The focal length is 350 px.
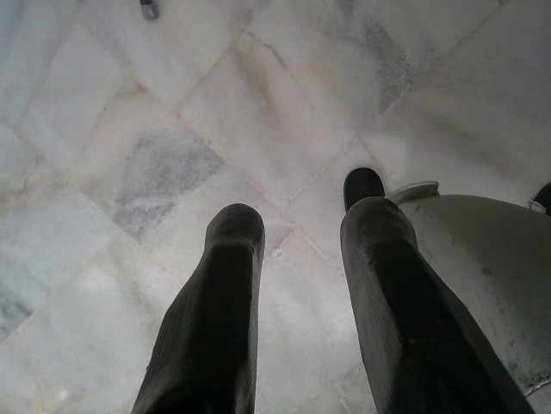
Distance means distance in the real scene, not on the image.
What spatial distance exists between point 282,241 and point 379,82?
0.319 meters

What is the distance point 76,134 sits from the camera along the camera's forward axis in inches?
25.98

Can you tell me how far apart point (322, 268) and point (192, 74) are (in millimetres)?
413

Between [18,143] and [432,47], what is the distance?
0.778 meters

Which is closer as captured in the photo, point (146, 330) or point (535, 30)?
point (535, 30)

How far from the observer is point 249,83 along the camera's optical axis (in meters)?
0.605

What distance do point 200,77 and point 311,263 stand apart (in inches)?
15.07

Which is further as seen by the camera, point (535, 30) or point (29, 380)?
point (29, 380)

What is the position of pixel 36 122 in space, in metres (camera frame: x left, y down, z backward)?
(0.463, -0.159, -0.669)

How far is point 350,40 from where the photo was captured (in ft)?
1.934

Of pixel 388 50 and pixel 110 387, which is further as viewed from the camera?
pixel 110 387

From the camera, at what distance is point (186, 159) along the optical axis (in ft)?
2.086

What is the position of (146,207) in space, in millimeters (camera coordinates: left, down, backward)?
(247, 2, -659)

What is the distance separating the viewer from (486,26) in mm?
559

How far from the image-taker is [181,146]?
63.4 cm

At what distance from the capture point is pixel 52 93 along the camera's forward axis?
25.83 inches

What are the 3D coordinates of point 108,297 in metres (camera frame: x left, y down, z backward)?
(0.339, 0.183, -0.697)

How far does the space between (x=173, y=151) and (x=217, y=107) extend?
0.371ft

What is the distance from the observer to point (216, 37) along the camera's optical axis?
24.01 inches

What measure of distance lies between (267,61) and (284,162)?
17.6 centimetres

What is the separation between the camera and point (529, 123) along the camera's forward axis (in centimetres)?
55.9
